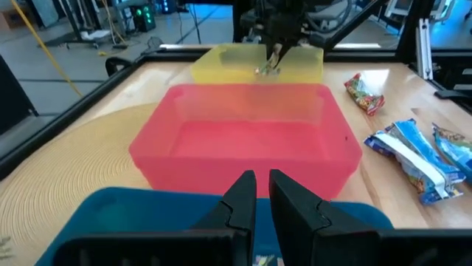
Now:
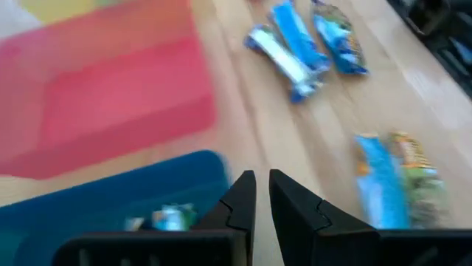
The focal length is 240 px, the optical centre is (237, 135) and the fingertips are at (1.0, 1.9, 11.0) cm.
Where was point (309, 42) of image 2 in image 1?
[436, 157]
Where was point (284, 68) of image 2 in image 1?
[419, 167]
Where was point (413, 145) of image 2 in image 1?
out of view
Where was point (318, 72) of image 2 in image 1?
[452, 181]
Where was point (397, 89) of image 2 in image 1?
out of view
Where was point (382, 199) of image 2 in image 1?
out of view
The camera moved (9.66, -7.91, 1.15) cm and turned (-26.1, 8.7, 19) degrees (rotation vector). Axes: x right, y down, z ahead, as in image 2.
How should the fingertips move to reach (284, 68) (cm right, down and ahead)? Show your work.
Match in image 1: (419, 167)
Lens distortion: small
With the camera's turn undone = (419, 167) rotated by (26.1, -8.7, -19) degrees = (364, 2)
Shift in x = 364 − 284 = 80 px
Pixels from centre = 364 − 237 = 127 px
Depth = (focal length × move right − pixels from centre × move ahead) / shift = (240 × 9.66 − 127 × 1.15) / 80 = (2318.4 − 146.05) / 80 = 2172.35 / 80 = 27.2 cm
Right of the camera = (x − centre x) × depth / focal length = (284 − 237) × 27.2 / 240 = 5.3 cm
Down from the camera = (y − centre y) × depth / focal length = (68 − 135) × 27.2 / 240 = -7.6 cm
From the fingertips = (right, down, depth) − fingertips = (5.3, -7.6, 27.2) − (1.0, 1.9, 11.0) = (4.3, -9.5, 16.2) cm
Is that point where the fingertips would close? no
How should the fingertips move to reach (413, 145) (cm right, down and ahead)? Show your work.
Match in image 1: out of view, so can't triangulate
Depth by eye ≈ 22.5 cm
Right of the camera ≈ 16.7 cm
Down from the camera ≈ 0.9 cm
From the fingertips = (right, down, depth) − fingertips = (16.7, 0.9, 22.5) − (1.0, 1.9, 11.0) = (15.7, -1.0, 11.5) cm
Is that point where the fingertips would close? no
